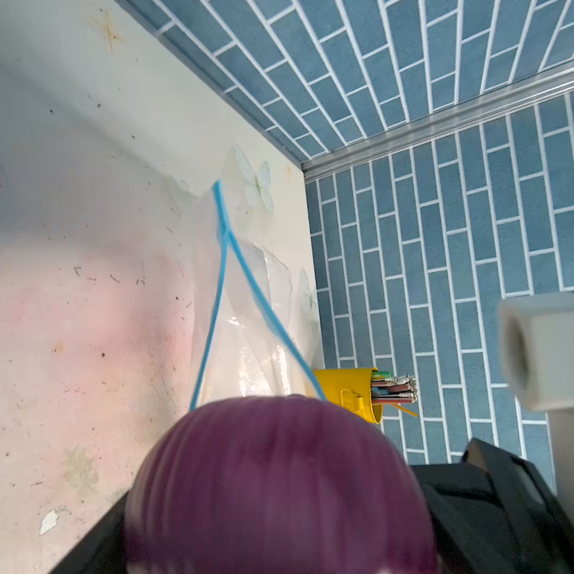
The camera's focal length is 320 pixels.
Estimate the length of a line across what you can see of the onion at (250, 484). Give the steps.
Physical span ≈ 6.2 cm
Opposite edges: (133, 484), (417, 484)
Apparent span = 417 − 133 = 284 px
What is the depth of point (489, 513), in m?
0.111
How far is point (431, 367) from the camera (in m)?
0.656
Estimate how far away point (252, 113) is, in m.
0.543
